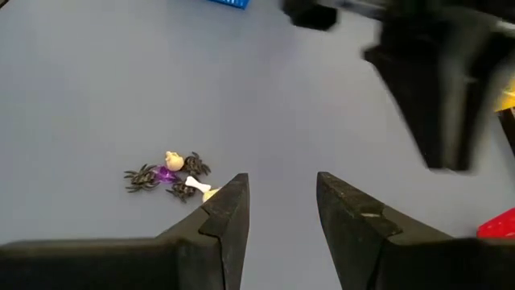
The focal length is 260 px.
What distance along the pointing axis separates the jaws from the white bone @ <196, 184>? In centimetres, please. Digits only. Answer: 13.0
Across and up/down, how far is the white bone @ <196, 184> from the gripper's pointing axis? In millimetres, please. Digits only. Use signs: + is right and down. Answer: -70, 71
